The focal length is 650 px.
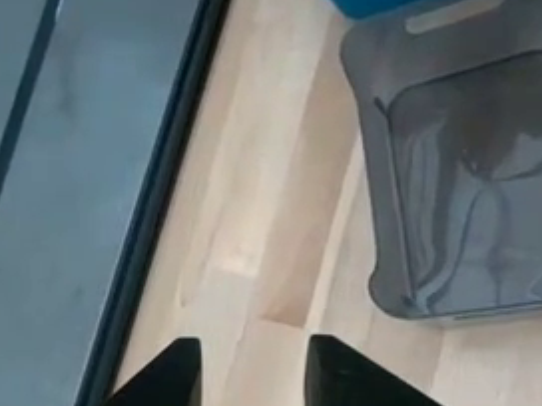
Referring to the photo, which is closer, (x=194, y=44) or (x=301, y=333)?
(x=301, y=333)

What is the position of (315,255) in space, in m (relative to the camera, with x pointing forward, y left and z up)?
(0.481, -0.032, -0.040)

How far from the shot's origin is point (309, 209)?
49.5 cm

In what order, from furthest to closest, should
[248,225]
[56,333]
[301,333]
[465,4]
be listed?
[56,333] → [248,225] → [301,333] → [465,4]

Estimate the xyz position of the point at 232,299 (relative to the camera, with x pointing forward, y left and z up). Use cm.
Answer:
(49.8, 3.1, -7.5)

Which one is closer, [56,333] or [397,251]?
[397,251]

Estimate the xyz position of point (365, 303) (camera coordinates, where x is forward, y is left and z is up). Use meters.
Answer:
(0.454, -0.064, -0.071)

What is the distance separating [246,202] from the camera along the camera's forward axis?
521 millimetres

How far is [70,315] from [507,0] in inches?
58.94

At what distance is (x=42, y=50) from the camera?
206.8 cm

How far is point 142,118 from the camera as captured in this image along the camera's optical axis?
5.879 feet

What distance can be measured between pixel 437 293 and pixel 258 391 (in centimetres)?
14.4

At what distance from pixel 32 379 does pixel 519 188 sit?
5.102 ft

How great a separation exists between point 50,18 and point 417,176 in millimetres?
1923

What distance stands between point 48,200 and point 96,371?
4.733 ft

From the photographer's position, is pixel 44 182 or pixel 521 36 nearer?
pixel 521 36

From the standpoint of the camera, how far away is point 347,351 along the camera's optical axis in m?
0.10

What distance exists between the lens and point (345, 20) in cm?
53.5

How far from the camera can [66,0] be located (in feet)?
6.86

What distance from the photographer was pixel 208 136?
1.823ft

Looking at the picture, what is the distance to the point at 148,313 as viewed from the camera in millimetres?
525

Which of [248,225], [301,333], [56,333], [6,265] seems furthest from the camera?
[6,265]

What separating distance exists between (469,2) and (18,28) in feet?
6.68
